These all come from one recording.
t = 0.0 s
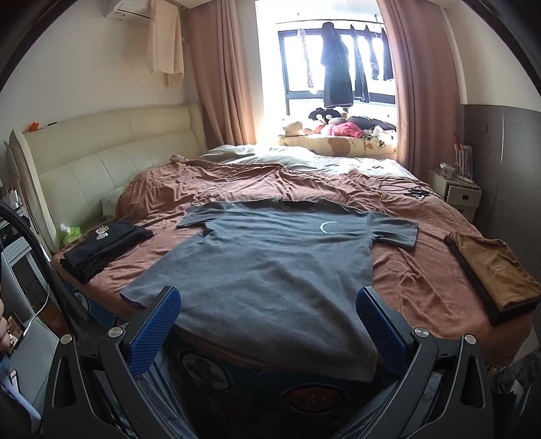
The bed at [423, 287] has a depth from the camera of 318 millimeters.
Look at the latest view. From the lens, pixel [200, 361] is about 363 millimeters away.
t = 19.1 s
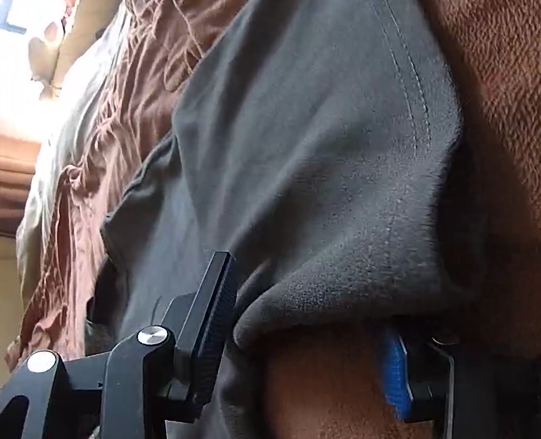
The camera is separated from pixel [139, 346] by 85 millimeters.
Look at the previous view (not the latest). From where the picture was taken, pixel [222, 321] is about 302 millimeters away.
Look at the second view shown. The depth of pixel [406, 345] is 88 millimeters.
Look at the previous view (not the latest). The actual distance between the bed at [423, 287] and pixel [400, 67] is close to 1962 millimeters.
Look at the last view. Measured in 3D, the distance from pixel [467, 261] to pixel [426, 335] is 22 millimeters.
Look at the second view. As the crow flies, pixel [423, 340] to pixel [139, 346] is 67 millimeters.
